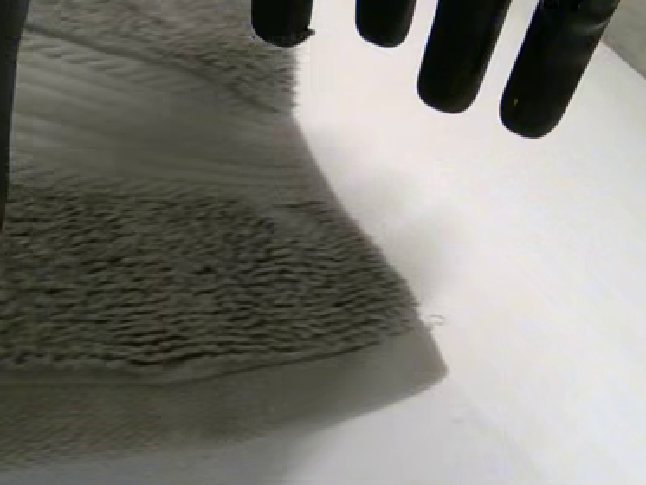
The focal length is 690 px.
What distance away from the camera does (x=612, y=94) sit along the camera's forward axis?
1.740 feet

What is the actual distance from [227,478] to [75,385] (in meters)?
0.036

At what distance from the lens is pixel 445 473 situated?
0.172 metres

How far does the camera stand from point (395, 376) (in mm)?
183

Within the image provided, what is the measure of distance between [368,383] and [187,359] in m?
0.049

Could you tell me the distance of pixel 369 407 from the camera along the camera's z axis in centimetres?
17.0

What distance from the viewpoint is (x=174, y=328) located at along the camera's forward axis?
0.501 feet

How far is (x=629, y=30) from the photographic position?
63.9 centimetres

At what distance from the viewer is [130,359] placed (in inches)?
5.60

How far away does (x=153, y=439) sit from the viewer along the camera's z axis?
5.26 inches

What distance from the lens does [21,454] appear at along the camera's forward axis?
0.118m

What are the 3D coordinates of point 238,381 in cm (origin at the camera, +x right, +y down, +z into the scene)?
(-1.9, 3.1, 15.3)

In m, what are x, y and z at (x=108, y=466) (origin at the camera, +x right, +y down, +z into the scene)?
(-0.040, 0.042, 0.125)

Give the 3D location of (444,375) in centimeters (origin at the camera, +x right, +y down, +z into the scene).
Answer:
(3.4, 3.7, 19.5)
